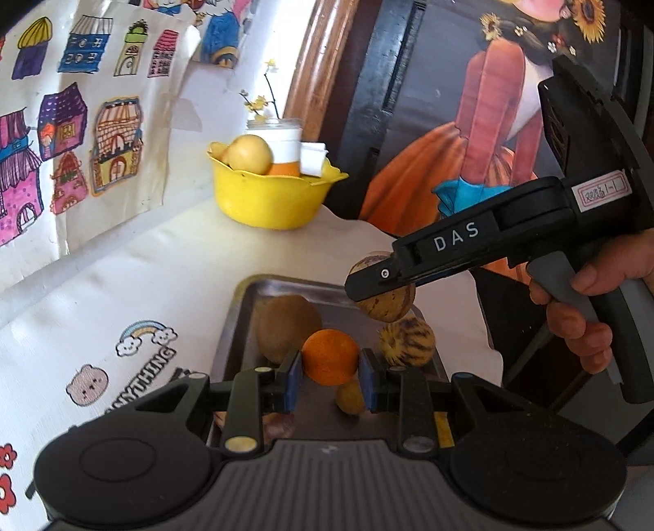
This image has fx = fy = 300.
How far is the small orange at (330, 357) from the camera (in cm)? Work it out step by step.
Actual size ≈ 2.9 cm
Endpoints: (330, 329), (330, 385)
Size in the image = 385 - 329 = 56 px
Depth = focal length × actual size / size in the image = 300 × 2.9 / 56 = 15.5 cm
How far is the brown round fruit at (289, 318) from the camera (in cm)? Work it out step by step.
Actual size ≈ 5.8 cm
Endpoints: (258, 349), (307, 301)
Size in the image = √((307 - 258)² + (349 - 301)²) = 69 px
Depth = focal length × actual size / size in the image = 300 × 5.8 / 69 = 25.2 cm
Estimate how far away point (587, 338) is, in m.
0.120
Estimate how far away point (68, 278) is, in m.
0.241
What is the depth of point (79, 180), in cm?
21.4
